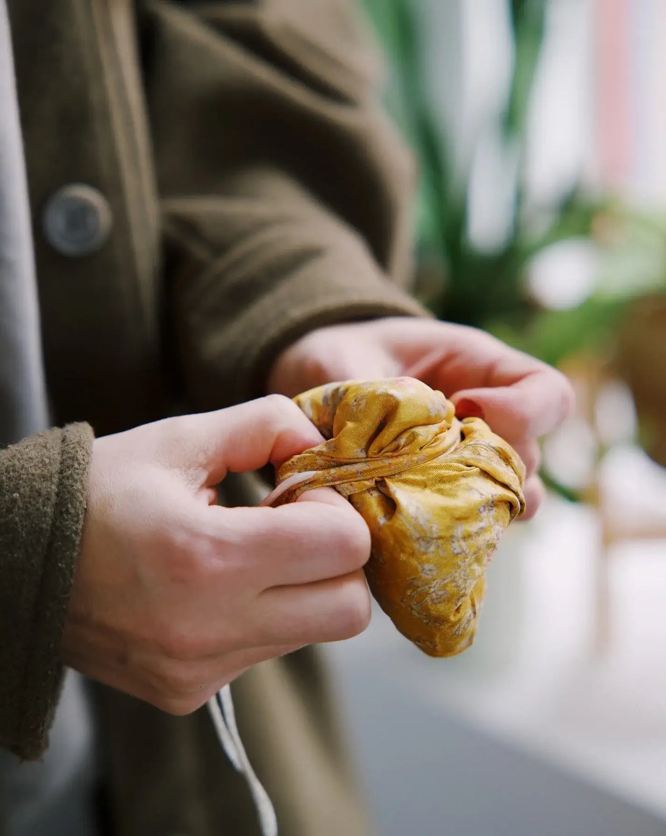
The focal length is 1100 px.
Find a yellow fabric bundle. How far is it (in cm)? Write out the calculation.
Pixel: (414, 497)
Opposite edges: (361, 382), (472, 640)
Apparent size = sqrt((472 - 361)^2 + (640 - 382)^2) = 281 px
Physical size: about 9.5 cm
Distance = focal length * physical size / apparent size = 1100 * 9.5 / 281 = 37.2 cm
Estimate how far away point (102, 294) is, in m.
0.484
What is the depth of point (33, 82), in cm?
46.5
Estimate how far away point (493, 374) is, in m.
0.431
